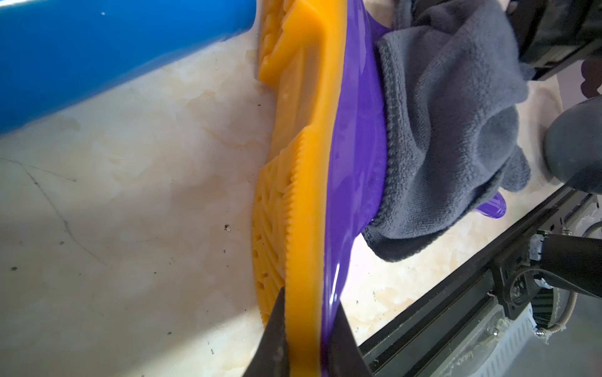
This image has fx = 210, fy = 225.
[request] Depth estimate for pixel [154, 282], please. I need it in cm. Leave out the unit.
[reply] 11.6
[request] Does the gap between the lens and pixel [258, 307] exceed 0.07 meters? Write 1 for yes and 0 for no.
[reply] 1
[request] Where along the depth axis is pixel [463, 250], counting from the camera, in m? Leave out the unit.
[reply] 0.236
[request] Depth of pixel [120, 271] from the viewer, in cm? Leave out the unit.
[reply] 11.0
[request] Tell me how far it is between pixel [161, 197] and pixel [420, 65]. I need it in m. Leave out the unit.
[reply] 0.176
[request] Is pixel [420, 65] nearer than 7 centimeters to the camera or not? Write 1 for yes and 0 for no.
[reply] 0
